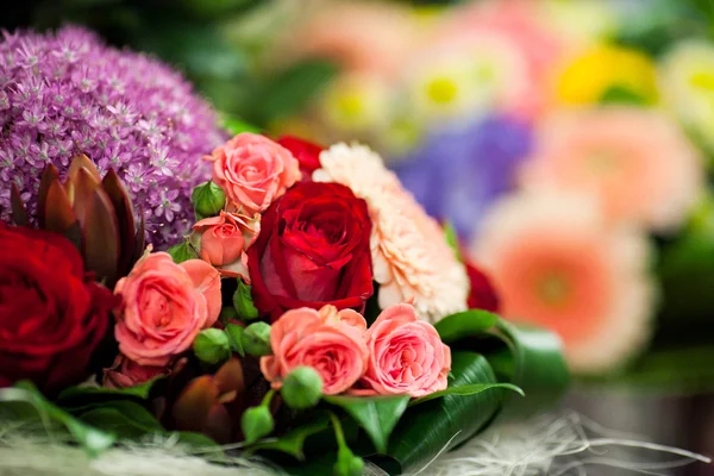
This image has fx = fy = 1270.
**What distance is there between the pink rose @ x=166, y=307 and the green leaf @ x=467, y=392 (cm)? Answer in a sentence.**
From the pink rose @ x=166, y=307 to the green leaf @ x=467, y=392 it is 11.7 centimeters.

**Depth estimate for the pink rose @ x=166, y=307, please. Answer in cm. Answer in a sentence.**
The pink rose @ x=166, y=307 has a depth from the camera of 46.7 centimeters.

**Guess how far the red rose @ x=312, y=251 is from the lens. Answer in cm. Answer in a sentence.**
The distance from the camera to the red rose @ x=312, y=251 comes out to 48.6 centimeters.

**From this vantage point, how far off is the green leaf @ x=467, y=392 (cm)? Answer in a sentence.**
In camera coordinates, the green leaf @ x=467, y=392 has a depth of 48.0 centimeters.

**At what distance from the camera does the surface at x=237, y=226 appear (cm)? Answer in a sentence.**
The distance between the lens and the surface at x=237, y=226 is 48.9 centimeters.

